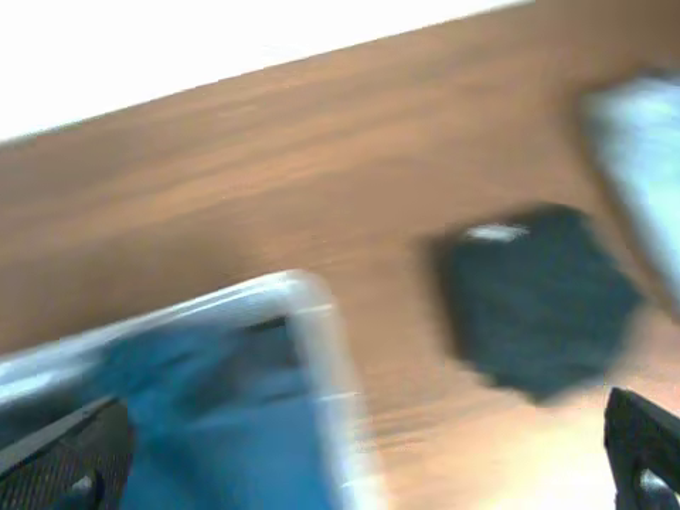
Q: Which is farther from the spot the photo was taken from, pixel (97,89) or pixel (656,377)? Answer in a sentence.
A: Pixel (97,89) is farther.
Q: How far away does pixel (578,116) sit from the point where this was shot? No need to be exact. Tell me briefly.
A: Roughly 47 centimetres from the viewpoint.
Q: How far is pixel (82,272) from me, looking through this camera? No need to be exact. Tell me briefly.
A: 46 centimetres, roughly.
Q: If I'm looking through this camera, how far away is pixel (404,411)? No need to be exact. Tell me briefly.
A: Depth: 40 centimetres.
Q: how far away is pixel (578,116) from pixel (404,411)
No need to be exact. Answer in a sentence.
A: It comes to 35 centimetres.
Q: Is the separation between pixel (268,315) and the camera under 100 centimetres?
A: Yes
Q: Looking at this photo, what's the depth of pixel (558,448)? No need to be exact. Tell me briefly.
A: Roughly 38 centimetres from the viewpoint.
